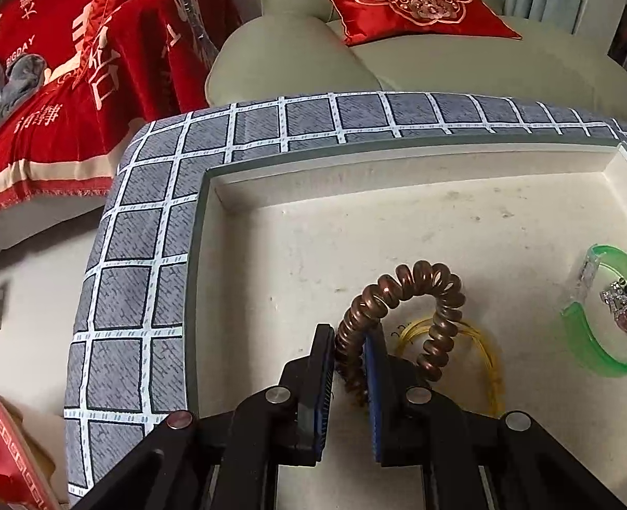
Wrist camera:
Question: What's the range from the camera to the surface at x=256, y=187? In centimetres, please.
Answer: 16.3 cm

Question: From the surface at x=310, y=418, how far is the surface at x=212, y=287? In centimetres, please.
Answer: 8.6 cm

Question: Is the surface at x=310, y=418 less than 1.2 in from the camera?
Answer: nope

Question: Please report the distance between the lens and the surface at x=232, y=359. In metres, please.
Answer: 0.132 m

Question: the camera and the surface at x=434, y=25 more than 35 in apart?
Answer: nope

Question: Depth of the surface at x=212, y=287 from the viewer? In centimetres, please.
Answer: 14.0 cm

